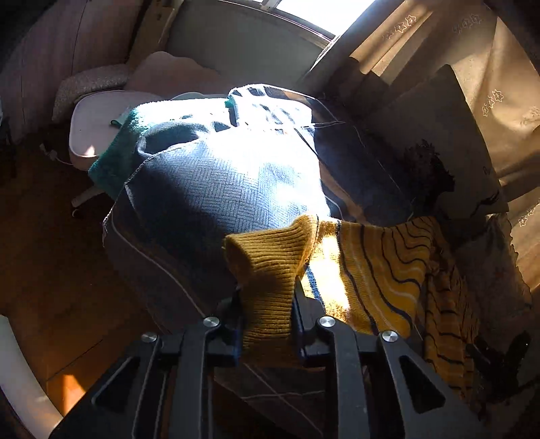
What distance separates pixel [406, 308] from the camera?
145 mm.

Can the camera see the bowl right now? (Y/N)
N.

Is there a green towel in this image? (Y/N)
Y.

